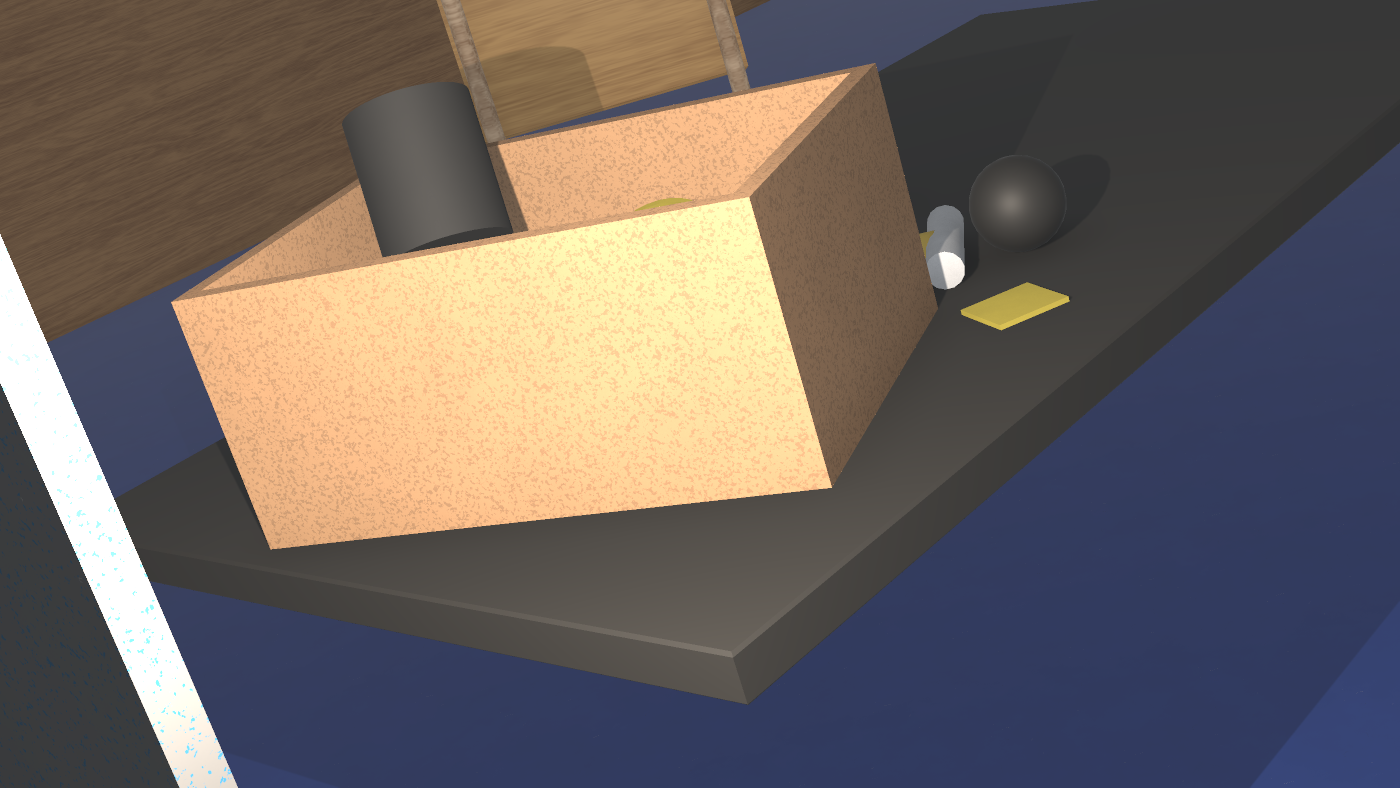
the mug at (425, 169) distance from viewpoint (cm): 118.8
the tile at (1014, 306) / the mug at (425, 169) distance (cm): 38.4
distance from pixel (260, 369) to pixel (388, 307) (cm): 10.5
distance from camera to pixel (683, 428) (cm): 105.0
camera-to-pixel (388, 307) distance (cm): 108.2
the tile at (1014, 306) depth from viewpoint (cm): 120.6
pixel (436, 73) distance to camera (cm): 562.2
